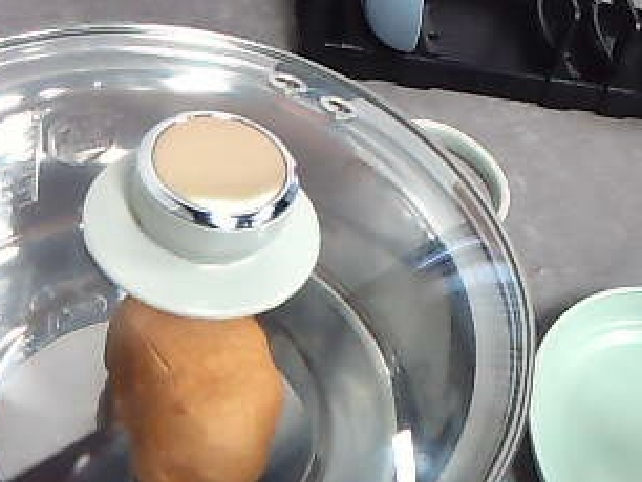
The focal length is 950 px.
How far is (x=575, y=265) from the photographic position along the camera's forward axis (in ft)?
1.890

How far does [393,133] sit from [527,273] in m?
0.201

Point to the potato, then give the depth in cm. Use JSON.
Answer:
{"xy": [194, 407], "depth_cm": 34.5}

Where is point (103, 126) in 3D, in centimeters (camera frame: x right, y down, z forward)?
(-8.7, -4.7, 40.6)

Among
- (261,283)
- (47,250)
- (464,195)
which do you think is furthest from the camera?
(47,250)

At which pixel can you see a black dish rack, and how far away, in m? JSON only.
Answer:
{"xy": [611, 59], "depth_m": 0.656}

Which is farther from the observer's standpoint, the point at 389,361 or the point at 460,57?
the point at 460,57

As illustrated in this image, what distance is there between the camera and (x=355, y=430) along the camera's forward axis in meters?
0.429

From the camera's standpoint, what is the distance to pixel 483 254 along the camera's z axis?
14.85 inches

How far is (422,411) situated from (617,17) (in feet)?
1.275

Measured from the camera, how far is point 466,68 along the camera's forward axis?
0.640m

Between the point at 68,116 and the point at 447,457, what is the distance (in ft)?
0.658

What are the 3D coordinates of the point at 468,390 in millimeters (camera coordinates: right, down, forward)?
(55, 56, 353)

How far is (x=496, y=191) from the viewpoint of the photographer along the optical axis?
1.391 ft

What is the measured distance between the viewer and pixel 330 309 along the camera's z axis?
452mm

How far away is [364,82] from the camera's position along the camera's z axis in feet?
2.092

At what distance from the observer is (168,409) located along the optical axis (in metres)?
0.346

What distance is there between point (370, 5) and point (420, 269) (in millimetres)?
239

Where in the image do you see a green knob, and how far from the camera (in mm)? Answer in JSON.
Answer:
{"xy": [215, 181], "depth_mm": 285}

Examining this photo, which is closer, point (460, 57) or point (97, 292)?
point (97, 292)
